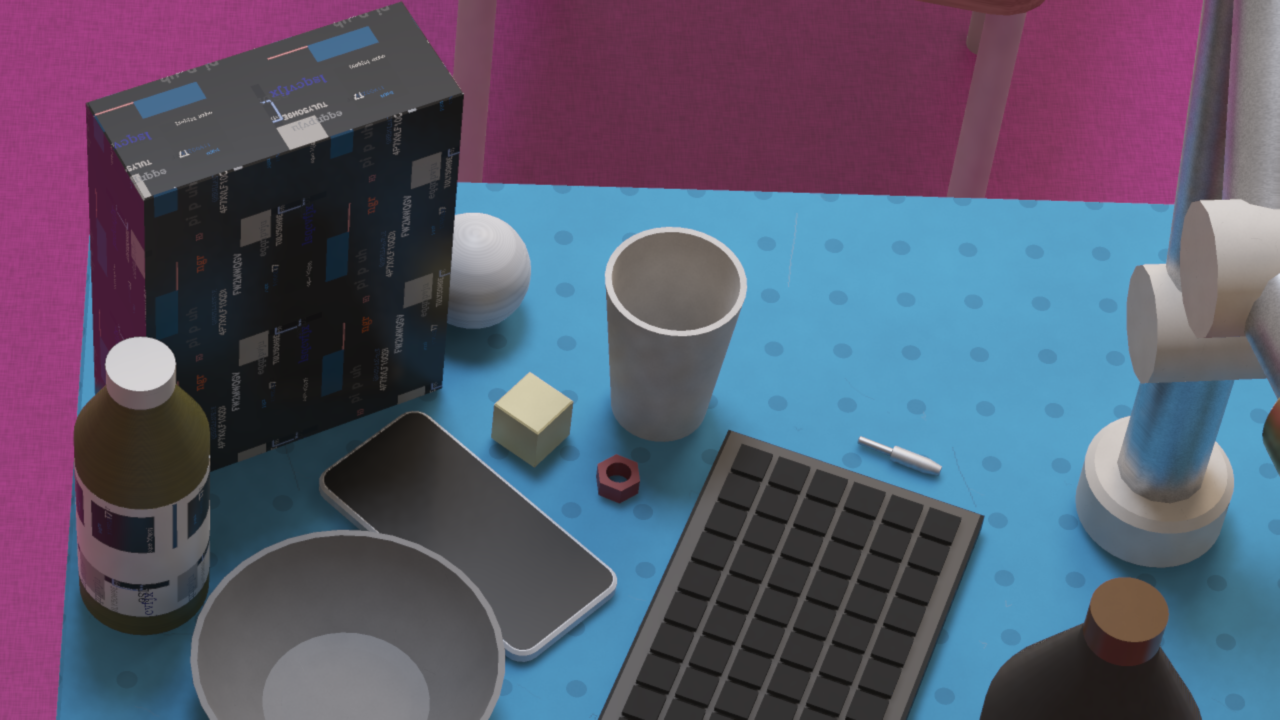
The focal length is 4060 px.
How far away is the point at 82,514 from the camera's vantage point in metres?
1.82

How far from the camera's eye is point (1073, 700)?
1551mm

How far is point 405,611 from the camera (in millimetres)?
1867

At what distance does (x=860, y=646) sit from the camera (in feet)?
6.15

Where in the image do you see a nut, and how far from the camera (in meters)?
(618, 469), 1.942 meters

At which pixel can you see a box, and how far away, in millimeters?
[282, 227], 1814 millimeters

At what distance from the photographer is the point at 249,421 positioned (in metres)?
1.91

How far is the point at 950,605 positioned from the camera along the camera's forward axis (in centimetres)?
190.3

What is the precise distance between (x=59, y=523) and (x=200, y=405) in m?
1.20

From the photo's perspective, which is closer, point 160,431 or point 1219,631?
point 160,431

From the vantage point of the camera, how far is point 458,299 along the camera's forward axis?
195.8 centimetres

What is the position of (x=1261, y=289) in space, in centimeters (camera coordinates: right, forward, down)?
(24.1, 157.1, -2.7)

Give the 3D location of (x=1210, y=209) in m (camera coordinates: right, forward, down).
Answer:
(0.222, 1.580, -0.059)

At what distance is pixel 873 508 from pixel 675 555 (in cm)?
9.9

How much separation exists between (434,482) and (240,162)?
22.4 centimetres

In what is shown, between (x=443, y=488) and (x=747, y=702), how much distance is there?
0.19 meters

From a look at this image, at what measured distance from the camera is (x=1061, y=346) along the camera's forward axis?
2020 mm
